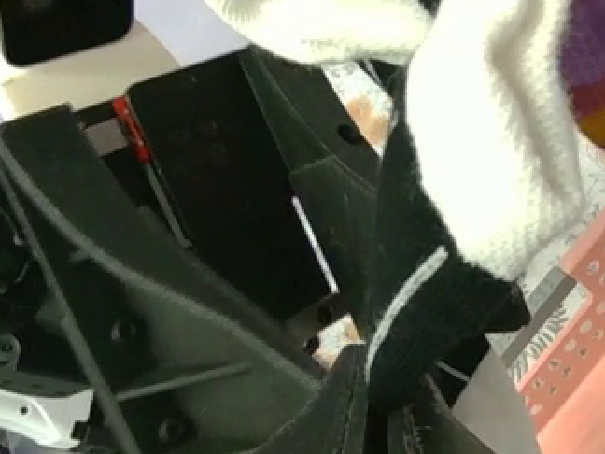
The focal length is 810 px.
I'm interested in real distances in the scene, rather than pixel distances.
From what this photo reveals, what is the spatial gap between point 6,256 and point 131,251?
0.362 feet

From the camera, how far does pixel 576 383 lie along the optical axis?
487 mm

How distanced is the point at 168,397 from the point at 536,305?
27.7cm

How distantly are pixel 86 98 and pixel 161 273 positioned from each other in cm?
7.0

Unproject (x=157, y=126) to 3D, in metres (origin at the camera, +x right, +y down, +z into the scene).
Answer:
(-0.041, -0.029, 0.240)

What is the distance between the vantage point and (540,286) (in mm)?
443

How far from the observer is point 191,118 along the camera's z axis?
24.7cm

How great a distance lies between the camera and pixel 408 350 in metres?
0.105

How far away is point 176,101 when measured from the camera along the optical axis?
9.67 inches

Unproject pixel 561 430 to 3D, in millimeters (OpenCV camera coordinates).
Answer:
(161, 127, 484)

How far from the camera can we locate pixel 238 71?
25.8 cm

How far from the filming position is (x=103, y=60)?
0.254 meters

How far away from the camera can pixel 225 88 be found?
0.834ft

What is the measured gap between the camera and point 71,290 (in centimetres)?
21.4

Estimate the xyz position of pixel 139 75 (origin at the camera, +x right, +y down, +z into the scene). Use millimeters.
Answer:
(-49, -46, 256)
